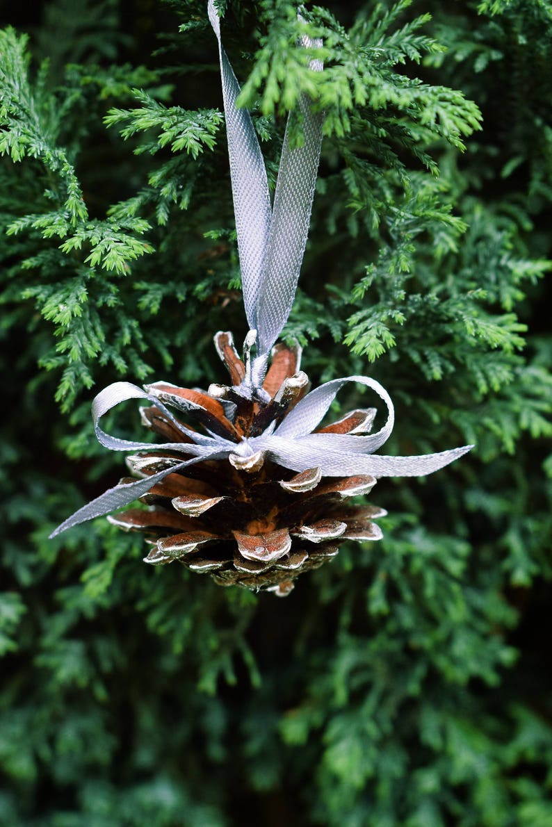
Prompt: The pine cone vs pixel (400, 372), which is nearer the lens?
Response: The pine cone

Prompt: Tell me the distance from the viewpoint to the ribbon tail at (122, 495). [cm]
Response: Approx. 20.6 centimeters

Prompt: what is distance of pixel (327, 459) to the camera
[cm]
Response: Approx. 20.8 centimeters

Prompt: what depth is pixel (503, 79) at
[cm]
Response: Approx. 27.5 centimeters

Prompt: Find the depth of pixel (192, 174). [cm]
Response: Approx. 23.7 centimeters

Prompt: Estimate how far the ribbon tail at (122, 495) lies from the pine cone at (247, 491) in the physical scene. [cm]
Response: Approx. 3.0 centimeters

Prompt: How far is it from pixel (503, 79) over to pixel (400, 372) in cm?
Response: Approx. 9.7 centimeters

